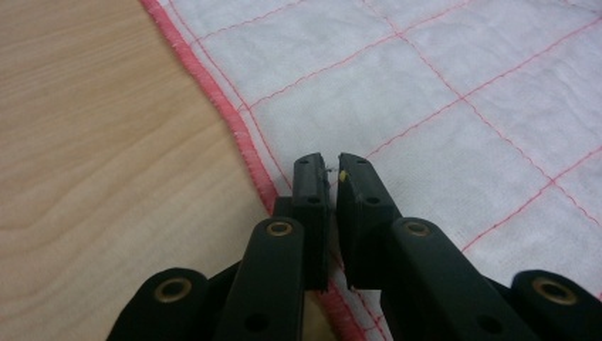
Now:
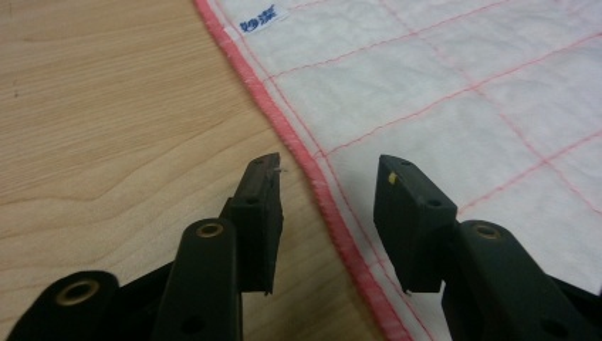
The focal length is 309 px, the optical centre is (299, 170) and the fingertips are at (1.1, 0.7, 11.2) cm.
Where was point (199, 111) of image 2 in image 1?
[136, 115]
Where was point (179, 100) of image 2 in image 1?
[113, 106]
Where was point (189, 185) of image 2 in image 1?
[132, 196]
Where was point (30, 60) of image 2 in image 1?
out of view
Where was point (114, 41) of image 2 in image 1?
[35, 51]
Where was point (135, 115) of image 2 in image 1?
[67, 129]
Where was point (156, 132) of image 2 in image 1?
[92, 144]
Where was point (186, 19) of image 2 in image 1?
[113, 17]
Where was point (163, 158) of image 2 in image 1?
[102, 171]
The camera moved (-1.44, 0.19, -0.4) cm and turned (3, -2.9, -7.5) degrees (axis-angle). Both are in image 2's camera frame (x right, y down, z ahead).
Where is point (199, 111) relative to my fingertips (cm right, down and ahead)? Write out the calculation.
Same point in image 1: (136, 115)
Lens distortion: small
Corrected for the turn = (136, 115) rotated by (-3, 2.9, 7.5) degrees = (164, 114)
Shift in x = 164 - 199 = -35 px
Pixels from centre = 164 - 299 = -135 px
Depth = (focal length * move right - pixels from centre * move ahead) / shift = (309 * (-1.44) - (-135) * (-0.4)) / (-35) = (-444.96 - 54) / (-35) = -498.96 / (-35) = 14.3 cm
Right of the camera = (x - centre x) * depth / focal length = (199 - 299) * 14.3 / 309 = -4.6 cm
Down from the camera = (y - centre y) * depth / focal length = (111 - 170) * 14.3 / 309 = -2.7 cm
From the fingertips = (right, down, depth) - fingertips = (-4.6, -2.7, 14.3) - (1.1, 0.7, 11.2) = (-5.7, -3.4, 3.1) cm
Between the fingers? no
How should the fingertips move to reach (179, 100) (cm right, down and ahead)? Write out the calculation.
Same point in image 1: (113, 106)
Lens distortion: small
Corrected for the turn = (113, 106) rotated by (-3, 2.9, 7.5) degrees = (144, 102)
Shift in x = 144 - 179 = -35 px
Pixels from centre = 144 - 299 = -155 px
Depth = (focal length * move right - pixels from centre * move ahead) / shift = (309 * (-1.44) - (-155) * (-0.4)) / (-35) = (-444.96 - 62) / (-35) = -506.96 / (-35) = 14.5 cm
Right of the camera = (x - centre x) * depth / focal length = (179 - 299) * 14.5 / 309 = -5.6 cm
Down from the camera = (y - centre y) * depth / focal length = (100 - 170) * 14.5 / 309 = -3.3 cm
From the fingertips = (right, down, depth) - fingertips = (-5.6, -3.3, 14.5) - (1.1, 0.7, 11.2) = (-6.7, -4.0, 3.3) cm
Between the fingers? no
